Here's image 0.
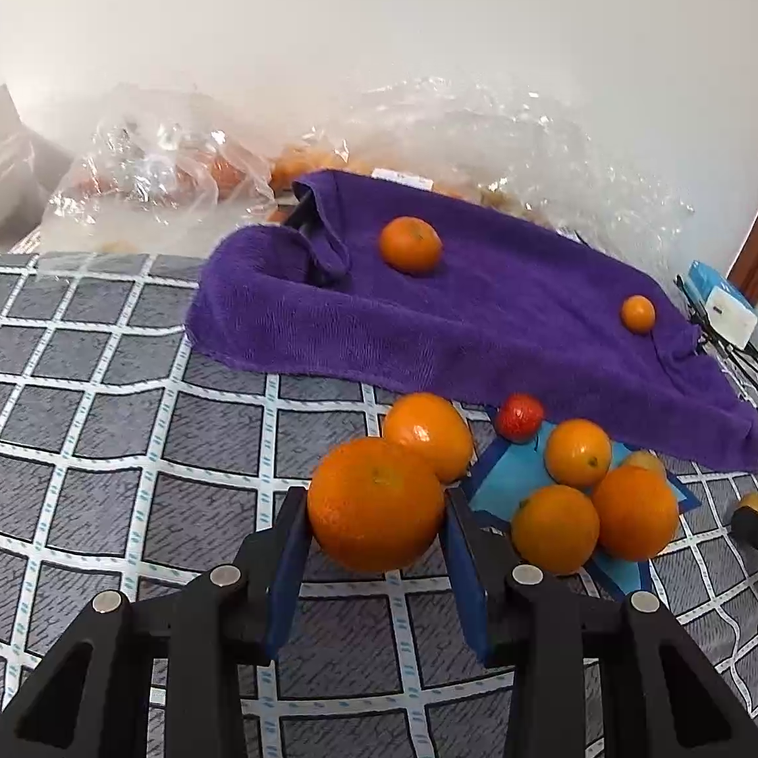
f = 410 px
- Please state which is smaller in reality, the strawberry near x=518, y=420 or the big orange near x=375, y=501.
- the strawberry
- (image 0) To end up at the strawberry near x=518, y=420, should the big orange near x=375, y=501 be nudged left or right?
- right
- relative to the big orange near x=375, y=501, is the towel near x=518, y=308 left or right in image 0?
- right
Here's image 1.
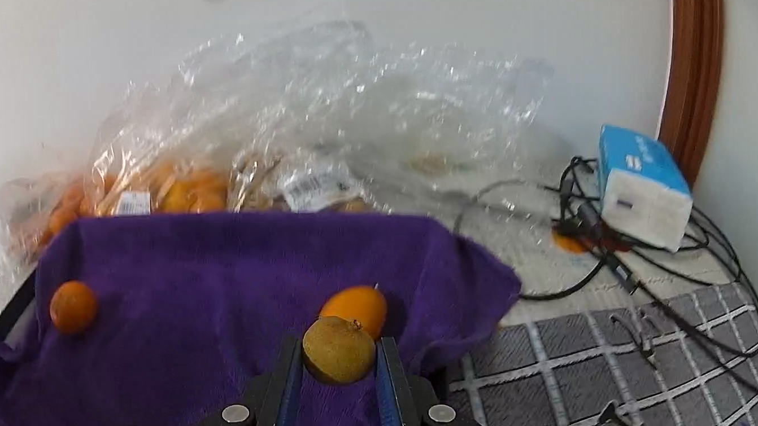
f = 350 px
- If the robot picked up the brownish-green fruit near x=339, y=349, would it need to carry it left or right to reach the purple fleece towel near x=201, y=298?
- left
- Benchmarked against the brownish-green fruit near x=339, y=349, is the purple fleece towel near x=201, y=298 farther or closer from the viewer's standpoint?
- farther
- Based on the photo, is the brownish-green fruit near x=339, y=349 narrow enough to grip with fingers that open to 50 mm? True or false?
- true
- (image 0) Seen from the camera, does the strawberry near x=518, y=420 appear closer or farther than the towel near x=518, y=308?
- closer
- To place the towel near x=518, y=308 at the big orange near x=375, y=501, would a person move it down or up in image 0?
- down
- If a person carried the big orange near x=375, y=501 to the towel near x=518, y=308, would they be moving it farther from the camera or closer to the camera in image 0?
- farther
